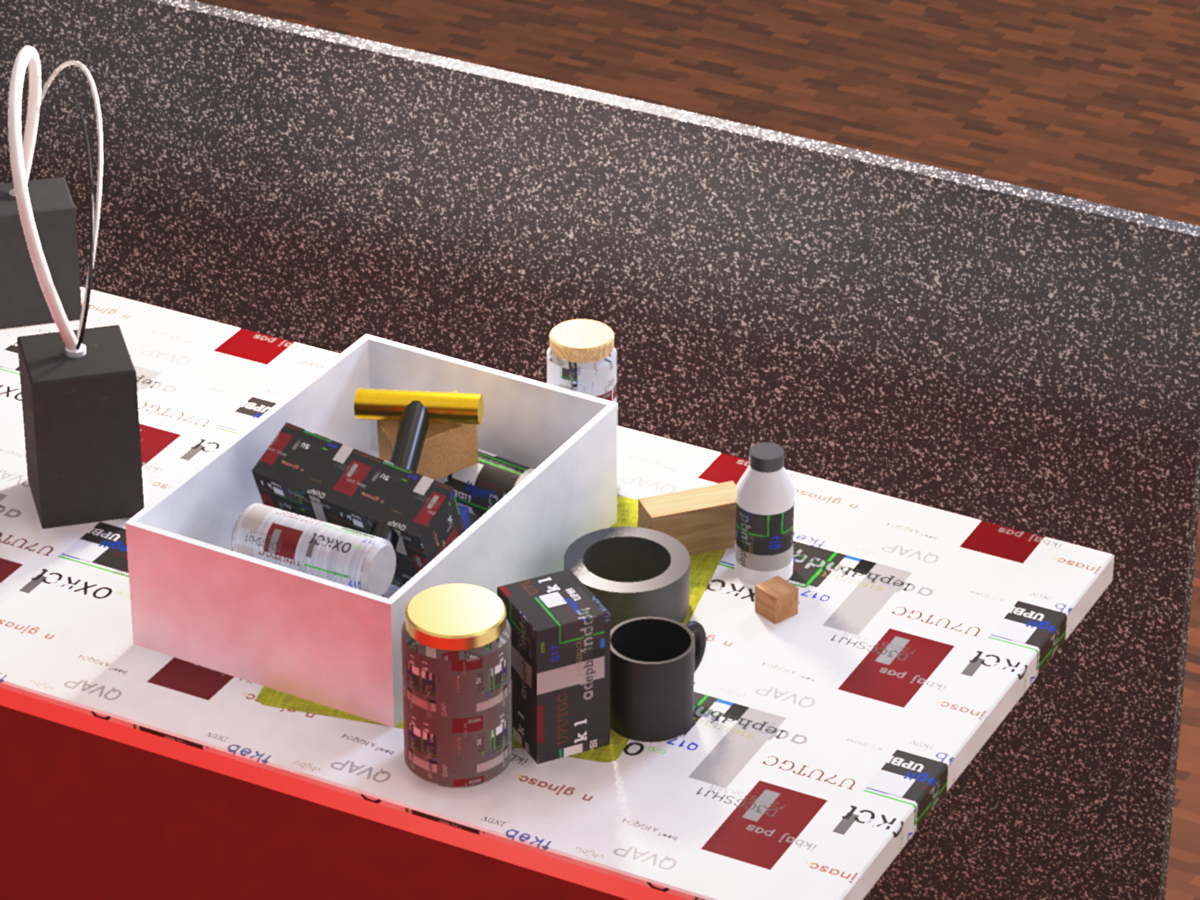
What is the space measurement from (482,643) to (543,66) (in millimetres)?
3148

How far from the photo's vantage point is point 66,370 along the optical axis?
3637 mm

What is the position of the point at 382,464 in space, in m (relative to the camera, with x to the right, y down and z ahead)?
(-0.186, 0.012, 3.544)

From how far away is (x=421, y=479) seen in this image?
3529 millimetres

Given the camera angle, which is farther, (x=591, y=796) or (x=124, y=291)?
(x=124, y=291)

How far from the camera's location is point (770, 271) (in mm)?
3921

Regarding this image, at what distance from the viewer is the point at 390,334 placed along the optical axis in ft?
13.692

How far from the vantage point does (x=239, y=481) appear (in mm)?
3609

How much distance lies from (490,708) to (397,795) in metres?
0.107

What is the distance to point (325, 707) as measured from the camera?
11.307ft

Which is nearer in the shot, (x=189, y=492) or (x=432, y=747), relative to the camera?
(x=432, y=747)

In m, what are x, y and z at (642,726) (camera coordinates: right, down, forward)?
(0.035, 0.226, 3.396)

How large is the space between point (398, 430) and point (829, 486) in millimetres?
420

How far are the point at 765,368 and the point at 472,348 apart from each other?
0.327m

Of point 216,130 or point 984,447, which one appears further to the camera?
point 216,130

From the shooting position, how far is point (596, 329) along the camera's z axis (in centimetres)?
370.8

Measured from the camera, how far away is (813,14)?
21.370 feet
